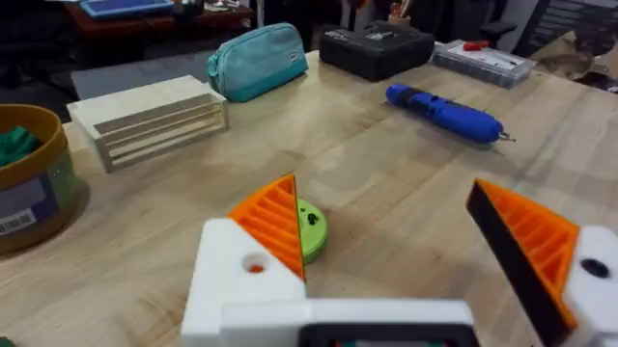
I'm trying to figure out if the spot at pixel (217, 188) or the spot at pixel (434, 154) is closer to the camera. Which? Pretty sure it's the spot at pixel (217, 188).
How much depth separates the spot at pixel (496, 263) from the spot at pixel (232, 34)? The spot at pixel (232, 34) is 118.4 cm farther back.
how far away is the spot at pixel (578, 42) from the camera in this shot I'd estimate 141.3 cm.
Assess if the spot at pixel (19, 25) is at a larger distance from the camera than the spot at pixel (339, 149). yep
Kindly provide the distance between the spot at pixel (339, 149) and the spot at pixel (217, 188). Approximately 19.0 cm.
